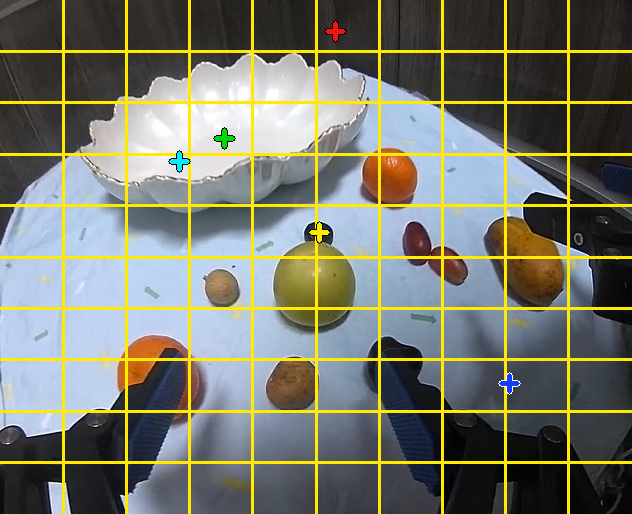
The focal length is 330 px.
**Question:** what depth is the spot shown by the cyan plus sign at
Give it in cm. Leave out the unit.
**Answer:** 32.1

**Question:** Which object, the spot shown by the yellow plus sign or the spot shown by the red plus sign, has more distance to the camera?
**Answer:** spot shown by the red plus sign

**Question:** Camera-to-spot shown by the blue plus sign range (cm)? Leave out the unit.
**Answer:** 16.0

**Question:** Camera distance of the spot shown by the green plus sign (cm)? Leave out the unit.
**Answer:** 34.6

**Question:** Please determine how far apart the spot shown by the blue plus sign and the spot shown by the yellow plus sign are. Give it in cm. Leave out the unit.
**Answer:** 16.3

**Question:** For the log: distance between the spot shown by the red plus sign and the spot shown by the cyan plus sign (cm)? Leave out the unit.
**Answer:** 37.6

